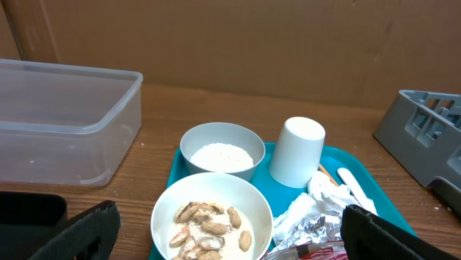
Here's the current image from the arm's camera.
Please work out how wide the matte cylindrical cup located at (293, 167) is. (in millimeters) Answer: The width across the matte cylindrical cup located at (293, 167) works out to 63 millimeters.
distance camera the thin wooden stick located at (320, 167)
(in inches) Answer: Seen from the camera, the thin wooden stick located at (320, 167) lies at a depth of 14.2 inches.
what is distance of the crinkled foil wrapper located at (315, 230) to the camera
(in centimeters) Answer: The camera sees the crinkled foil wrapper located at (315, 230) at a depth of 24.9 centimeters.
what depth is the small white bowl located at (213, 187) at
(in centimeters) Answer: In this image, the depth of the small white bowl located at (213, 187) is roughly 28.3 centimeters.
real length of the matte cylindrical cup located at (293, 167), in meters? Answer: Judging from the image, the matte cylindrical cup located at (293, 167) is about 0.100 meters long.
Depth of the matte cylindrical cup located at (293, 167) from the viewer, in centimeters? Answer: The matte cylindrical cup located at (293, 167) has a depth from the camera of 32.5 centimeters.
